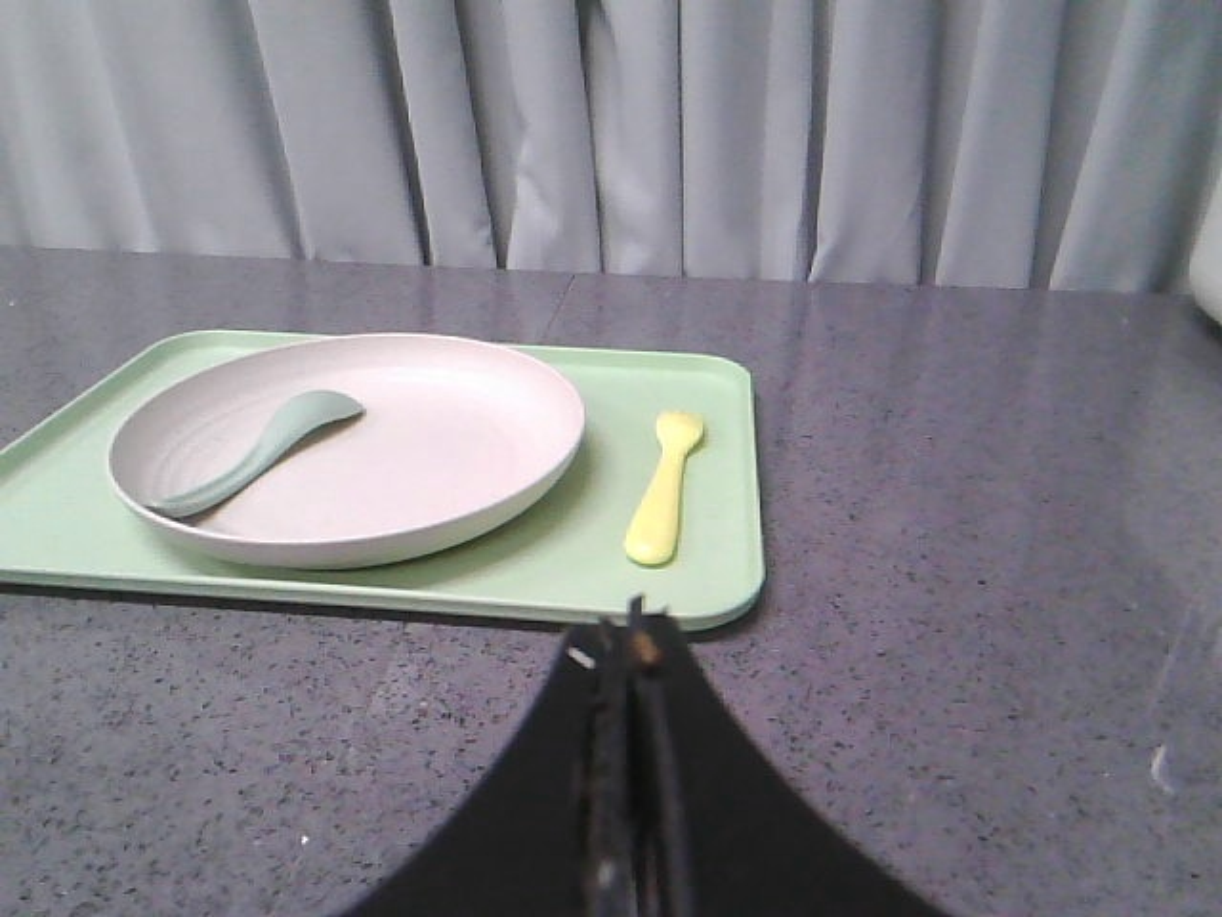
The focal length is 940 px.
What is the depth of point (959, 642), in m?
0.363
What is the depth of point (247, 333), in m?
0.615
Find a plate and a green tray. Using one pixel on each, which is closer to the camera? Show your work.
Plate: at (468, 430), depth ≈ 51.7 cm
Green tray: at (554, 564), depth ≈ 40.6 cm
Depths: 40.6 < 51.7
Closer: green tray
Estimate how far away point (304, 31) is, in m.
0.717
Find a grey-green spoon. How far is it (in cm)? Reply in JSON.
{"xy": [308, 411], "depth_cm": 49.7}
